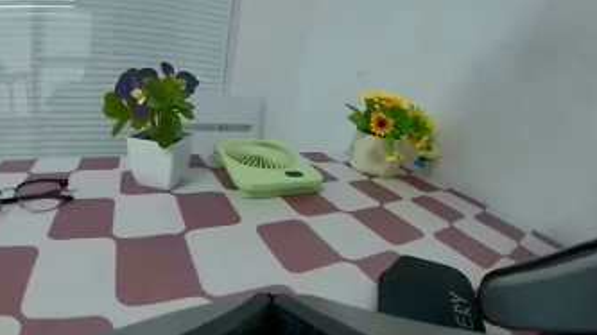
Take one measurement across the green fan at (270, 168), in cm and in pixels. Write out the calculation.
Real size ~ 12.9 cm
Endpoints: (226, 168), (314, 168)
Apparent size = 314 - 226 = 88 px
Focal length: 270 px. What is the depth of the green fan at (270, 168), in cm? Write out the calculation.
Depth = focal length * real size / apparent size = 270 * 12.9 / 88 = 39.6 cm
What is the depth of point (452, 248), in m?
0.284
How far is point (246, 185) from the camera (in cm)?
32.8
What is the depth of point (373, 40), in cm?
66.2
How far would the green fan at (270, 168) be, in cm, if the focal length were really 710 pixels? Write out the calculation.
Depth = focal length * real size / apparent size = 710 * 12.9 / 88 = 104.1 cm
